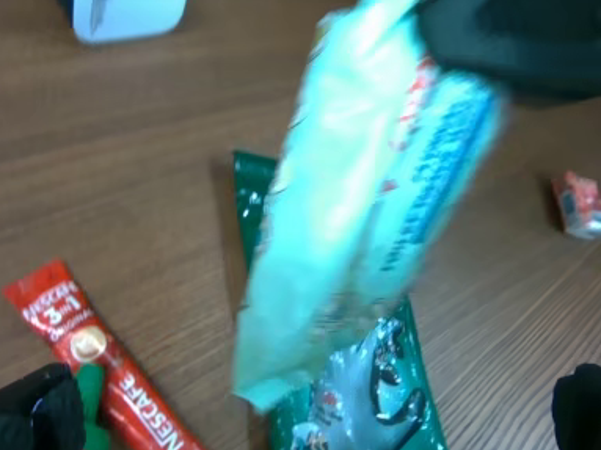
Prompt: What's the approach-axis offset to the red sachet at column 47, row 297 from the fingertips?
Response: Around 147 mm to go.

Prompt: Which direction, left or right, aligns the end effector with the red sachet at column 47, row 297?
Response: Left, judging by the image.

